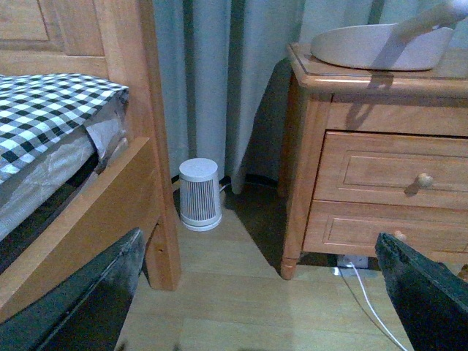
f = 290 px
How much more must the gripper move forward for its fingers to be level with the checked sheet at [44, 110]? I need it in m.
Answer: 0.224 m
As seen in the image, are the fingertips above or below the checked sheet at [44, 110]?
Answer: below
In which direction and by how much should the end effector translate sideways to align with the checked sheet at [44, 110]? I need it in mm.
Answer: left 209 mm
